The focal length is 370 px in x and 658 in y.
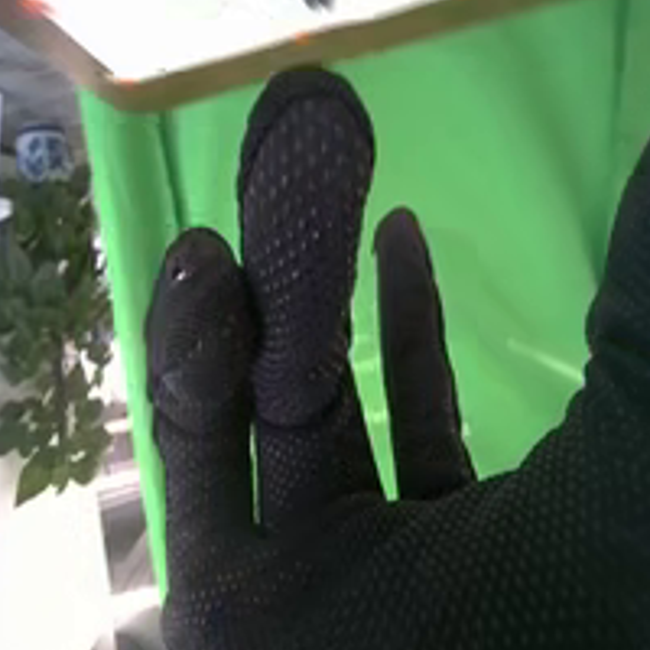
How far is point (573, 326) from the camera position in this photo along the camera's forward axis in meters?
1.04

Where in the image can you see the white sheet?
(138, 17)

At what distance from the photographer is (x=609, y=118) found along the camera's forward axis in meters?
1.05

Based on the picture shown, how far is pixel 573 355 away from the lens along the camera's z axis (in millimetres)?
1046

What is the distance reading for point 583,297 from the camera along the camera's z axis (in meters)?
1.05
